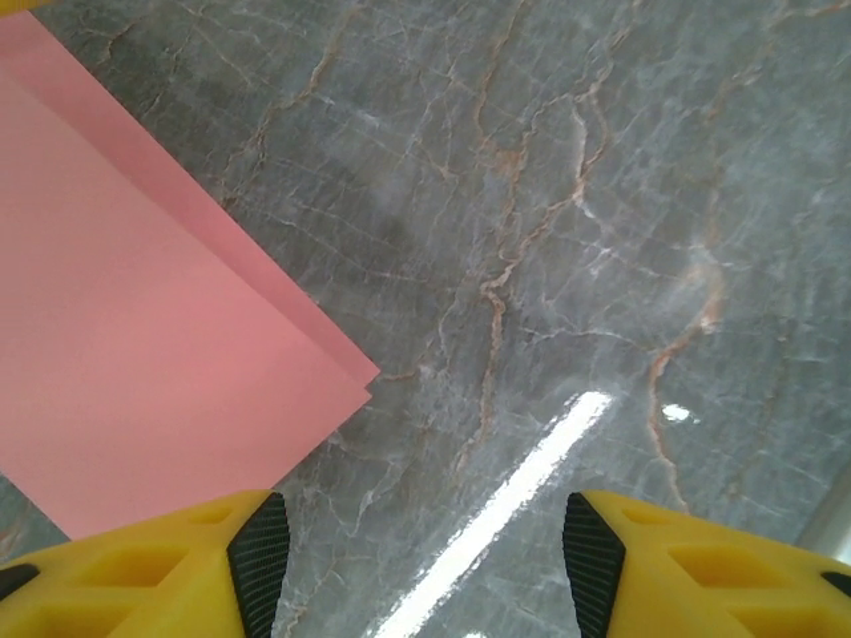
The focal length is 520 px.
<question>Find how much the paper at (33, 56) is above or below the end effector axis, per the wrist camera. Tell me briefly.</question>
<answer>Target offset 75 millimeters up.</answer>
<question>find the forward offset of the paper at (33, 56) from the fingertips along the approach axis
Tell me briefly.</question>
<answer>That'd be 105 millimeters.</answer>
<question>How much lateral travel brings the tool tip in line with the paper at (33, 56)? Tell me briefly.</question>
<answer>About 120 millimeters left, I think.</answer>
